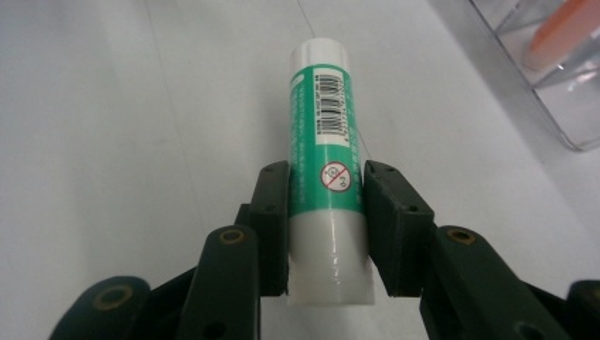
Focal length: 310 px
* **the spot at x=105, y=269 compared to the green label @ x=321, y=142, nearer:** the green label @ x=321, y=142
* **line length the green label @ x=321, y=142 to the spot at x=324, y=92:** 0.7 in
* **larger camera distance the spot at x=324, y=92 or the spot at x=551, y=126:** the spot at x=551, y=126
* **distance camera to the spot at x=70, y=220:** 5.9 in
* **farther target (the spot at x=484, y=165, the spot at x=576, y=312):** the spot at x=484, y=165
